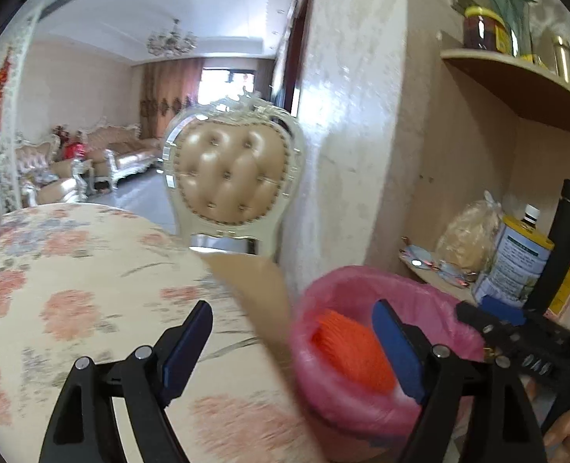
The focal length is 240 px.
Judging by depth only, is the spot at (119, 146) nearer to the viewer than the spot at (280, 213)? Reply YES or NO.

NO

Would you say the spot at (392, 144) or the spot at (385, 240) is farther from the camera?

the spot at (385, 240)

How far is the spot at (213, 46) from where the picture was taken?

338.6 cm

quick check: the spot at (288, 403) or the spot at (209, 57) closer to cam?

the spot at (288, 403)

